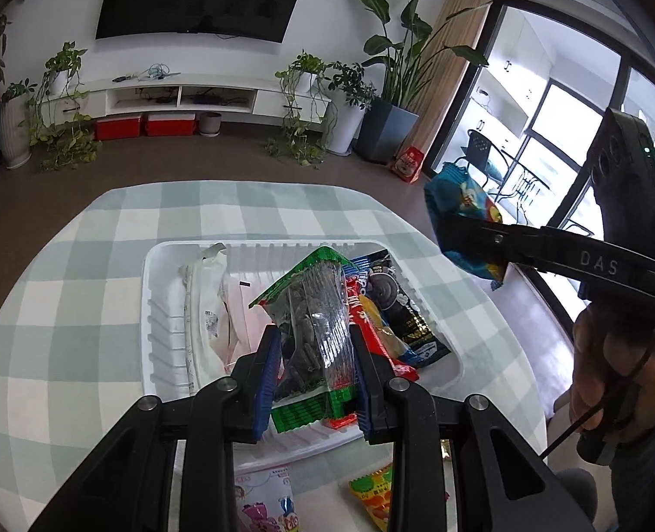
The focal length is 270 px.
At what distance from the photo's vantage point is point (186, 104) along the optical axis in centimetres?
131.1

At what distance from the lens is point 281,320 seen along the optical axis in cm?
10.9

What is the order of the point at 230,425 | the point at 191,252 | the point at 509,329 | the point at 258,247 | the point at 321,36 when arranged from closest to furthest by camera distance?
the point at 230,425 < the point at 191,252 < the point at 258,247 < the point at 509,329 < the point at 321,36

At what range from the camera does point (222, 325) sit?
0.185 metres

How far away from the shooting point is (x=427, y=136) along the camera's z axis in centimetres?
214.8

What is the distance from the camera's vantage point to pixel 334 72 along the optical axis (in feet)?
5.359

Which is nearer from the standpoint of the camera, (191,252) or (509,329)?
(191,252)

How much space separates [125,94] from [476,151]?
3.036m

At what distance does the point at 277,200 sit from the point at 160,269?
0.204 m

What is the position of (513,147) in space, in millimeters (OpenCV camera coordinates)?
(2475, -1546, 2641)

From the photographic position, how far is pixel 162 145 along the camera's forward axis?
1.313 metres

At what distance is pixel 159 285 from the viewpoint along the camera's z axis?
0.199 m

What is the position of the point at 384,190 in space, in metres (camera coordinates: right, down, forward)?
(0.412, -0.539, 1.827)

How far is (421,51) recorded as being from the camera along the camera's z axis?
1.484 metres

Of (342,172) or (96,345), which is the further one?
(342,172)

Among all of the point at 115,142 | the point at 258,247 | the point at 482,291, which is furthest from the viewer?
the point at 115,142

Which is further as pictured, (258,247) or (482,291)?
(482,291)

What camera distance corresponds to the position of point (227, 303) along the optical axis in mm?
220

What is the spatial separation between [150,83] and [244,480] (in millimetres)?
1809

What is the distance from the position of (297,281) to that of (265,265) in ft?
0.538

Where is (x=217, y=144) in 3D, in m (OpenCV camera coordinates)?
(-0.712, -0.801, 1.516)

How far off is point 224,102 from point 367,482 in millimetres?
1973

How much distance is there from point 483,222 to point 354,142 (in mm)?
2341
